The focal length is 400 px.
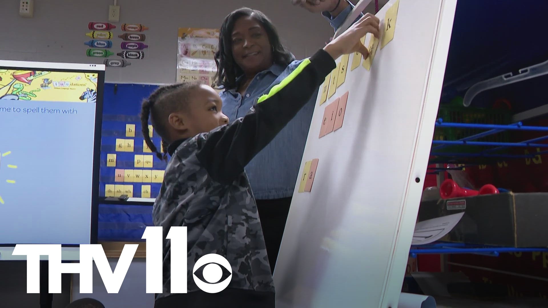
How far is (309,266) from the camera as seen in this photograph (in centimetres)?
70

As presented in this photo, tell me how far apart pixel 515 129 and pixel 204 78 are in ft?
6.70

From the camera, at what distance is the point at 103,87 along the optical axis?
177 cm

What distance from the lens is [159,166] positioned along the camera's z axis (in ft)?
6.98

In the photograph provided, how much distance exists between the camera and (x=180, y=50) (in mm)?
2412

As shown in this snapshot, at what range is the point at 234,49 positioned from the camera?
3.66 feet

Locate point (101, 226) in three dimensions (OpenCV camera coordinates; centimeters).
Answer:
(-86, 36, 201)

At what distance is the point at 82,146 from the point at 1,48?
1.13 meters

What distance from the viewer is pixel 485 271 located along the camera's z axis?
39.4 inches

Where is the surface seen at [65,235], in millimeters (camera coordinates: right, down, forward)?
(-857, 337, 1661)

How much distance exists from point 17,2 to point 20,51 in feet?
0.98

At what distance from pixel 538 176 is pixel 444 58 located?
1.89ft

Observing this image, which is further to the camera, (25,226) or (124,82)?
(124,82)

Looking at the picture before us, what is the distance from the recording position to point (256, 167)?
3.31 feet

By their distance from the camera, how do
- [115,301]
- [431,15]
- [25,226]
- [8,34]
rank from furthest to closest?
[8,34], [115,301], [25,226], [431,15]

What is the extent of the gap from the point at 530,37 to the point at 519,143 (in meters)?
0.18

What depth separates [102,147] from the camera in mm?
2102

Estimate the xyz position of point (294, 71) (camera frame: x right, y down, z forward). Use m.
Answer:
(0.04, -0.14, 0.69)

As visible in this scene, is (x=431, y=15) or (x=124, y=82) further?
(x=124, y=82)

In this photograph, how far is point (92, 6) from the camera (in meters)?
2.42

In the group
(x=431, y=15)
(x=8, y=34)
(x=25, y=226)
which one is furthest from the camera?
(x=8, y=34)

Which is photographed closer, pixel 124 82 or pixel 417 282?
pixel 417 282

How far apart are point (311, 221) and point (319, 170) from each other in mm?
106
